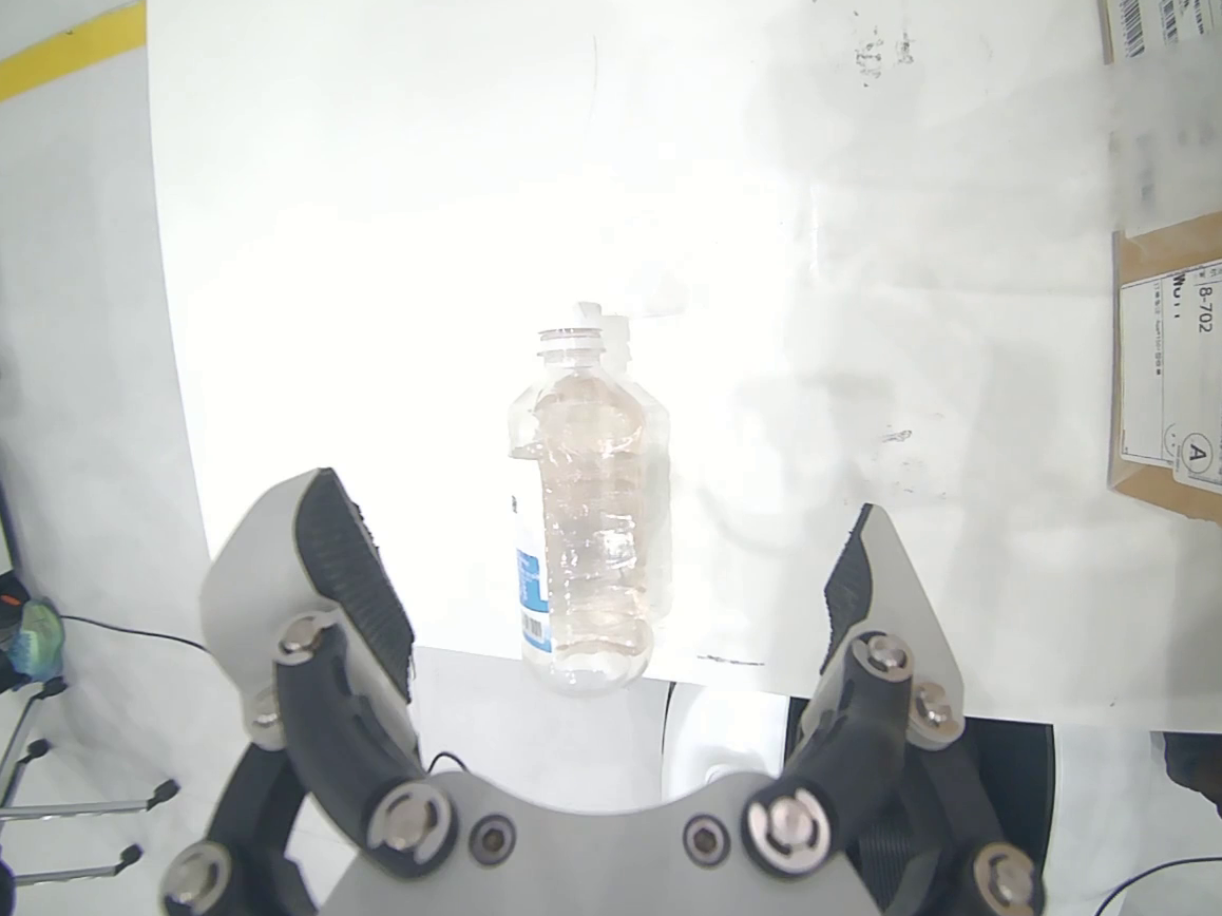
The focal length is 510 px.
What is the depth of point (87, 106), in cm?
97.2
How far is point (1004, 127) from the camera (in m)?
0.199
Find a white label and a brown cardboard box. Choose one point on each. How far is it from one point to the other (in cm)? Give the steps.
White label: at (528, 497), depth: about 22.2 cm
Brown cardboard box: at (1128, 265), depth: about 19.3 cm
Offset in the image plane: about 27.0 cm
Depth offset = 22.2 - 19.3 = 2.9 cm
Distance = sqrt(offset in the image plane^2 + depth offset^2) = sqrt(27.0^2 + 2.9^2) = 27.2 cm
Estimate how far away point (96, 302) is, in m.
1.066
